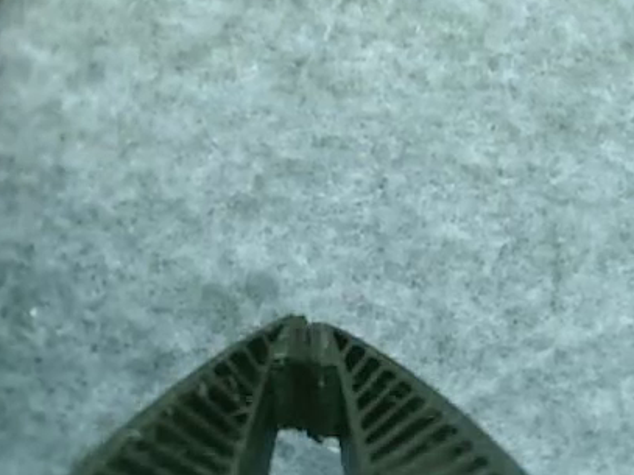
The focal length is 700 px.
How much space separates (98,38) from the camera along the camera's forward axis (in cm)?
15.2

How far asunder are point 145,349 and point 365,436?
0.06 meters

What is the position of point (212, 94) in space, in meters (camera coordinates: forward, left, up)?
(0.151, 0.022, 0.031)

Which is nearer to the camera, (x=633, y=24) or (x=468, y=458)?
(x=468, y=458)

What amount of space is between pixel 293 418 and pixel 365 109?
0.07m

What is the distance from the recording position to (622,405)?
0.473ft

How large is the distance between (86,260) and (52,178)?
0.061 feet

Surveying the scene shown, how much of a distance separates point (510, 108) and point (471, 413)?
0.07 metres

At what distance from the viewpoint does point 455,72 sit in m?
0.15

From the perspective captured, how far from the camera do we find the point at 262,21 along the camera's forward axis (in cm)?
15.4

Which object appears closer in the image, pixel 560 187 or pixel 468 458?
pixel 468 458

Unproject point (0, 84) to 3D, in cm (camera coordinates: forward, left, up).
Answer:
(14.9, 6.5, 3.2)

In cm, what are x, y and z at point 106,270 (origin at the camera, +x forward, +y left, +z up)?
(14.3, 4.2, -0.6)

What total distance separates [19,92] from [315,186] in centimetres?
6.4

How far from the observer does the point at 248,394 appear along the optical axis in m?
0.11

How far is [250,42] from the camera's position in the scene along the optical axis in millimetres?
153

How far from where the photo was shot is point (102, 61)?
0.495ft

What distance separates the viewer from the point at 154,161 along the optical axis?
14.8cm

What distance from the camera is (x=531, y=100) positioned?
0.15 meters

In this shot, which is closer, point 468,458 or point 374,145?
point 468,458

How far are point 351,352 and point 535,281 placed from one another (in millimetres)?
51
